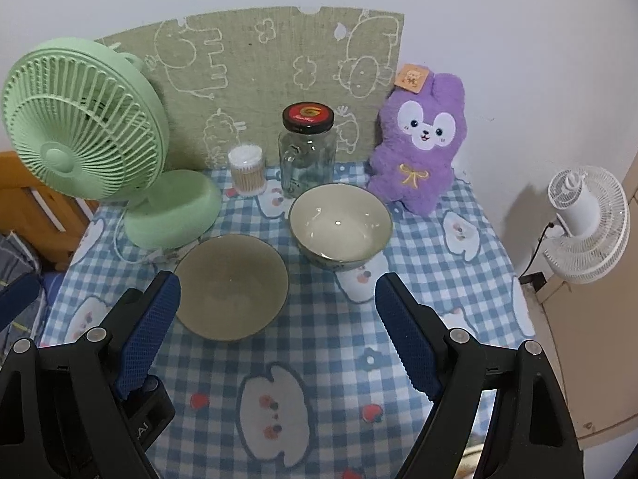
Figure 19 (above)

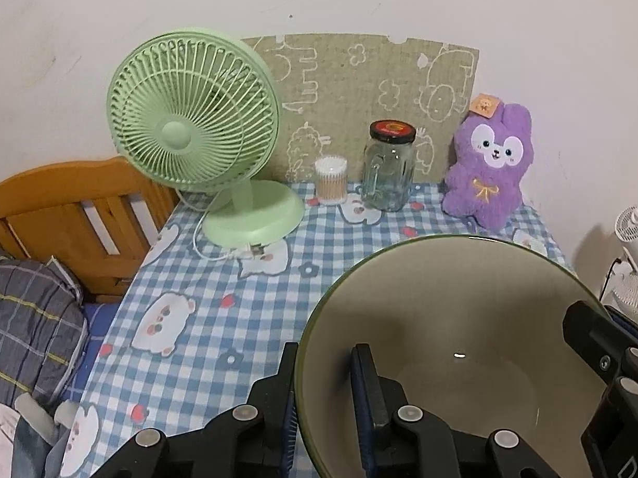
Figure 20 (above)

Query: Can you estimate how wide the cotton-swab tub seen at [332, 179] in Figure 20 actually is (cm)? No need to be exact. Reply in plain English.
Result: I'd put it at 5 centimeters.
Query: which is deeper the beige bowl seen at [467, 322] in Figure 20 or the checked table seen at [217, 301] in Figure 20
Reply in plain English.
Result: The checked table is the more distant one.
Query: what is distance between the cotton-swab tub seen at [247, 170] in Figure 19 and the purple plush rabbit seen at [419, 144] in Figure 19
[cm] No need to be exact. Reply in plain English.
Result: I get 26 centimeters.
